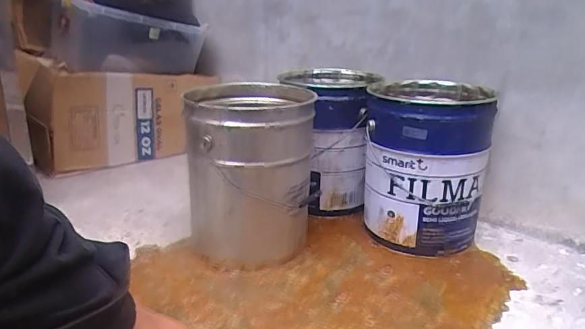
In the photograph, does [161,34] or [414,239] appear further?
[161,34]

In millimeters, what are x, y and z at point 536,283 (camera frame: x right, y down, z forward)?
(493, 241, 882)

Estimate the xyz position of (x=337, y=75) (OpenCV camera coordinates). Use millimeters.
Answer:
(127, -252, 1230)

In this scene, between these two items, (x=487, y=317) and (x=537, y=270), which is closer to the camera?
(x=487, y=317)

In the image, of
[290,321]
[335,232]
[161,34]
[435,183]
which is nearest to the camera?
[290,321]

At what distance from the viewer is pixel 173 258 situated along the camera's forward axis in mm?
972

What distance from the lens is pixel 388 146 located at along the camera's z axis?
0.927 meters

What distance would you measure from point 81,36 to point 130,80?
0.189m

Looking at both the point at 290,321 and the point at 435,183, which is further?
the point at 435,183

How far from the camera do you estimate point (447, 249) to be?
0.955 meters

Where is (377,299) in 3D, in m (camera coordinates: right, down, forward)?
(0.166, 0.263, 0.848)

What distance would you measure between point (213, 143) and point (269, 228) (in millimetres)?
219

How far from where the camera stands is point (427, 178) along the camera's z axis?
0.904 metres

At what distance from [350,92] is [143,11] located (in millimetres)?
736

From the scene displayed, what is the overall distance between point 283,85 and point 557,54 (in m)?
0.581

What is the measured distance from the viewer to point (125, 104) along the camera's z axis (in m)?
1.454

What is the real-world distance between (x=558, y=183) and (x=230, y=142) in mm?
724

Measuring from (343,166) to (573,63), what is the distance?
1.724 ft

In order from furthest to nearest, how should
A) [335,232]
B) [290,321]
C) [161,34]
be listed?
[161,34] → [335,232] → [290,321]

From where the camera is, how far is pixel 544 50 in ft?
2.887

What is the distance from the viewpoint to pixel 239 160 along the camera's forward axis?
32.24 inches

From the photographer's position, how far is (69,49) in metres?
1.400

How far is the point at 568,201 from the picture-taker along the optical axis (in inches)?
38.01
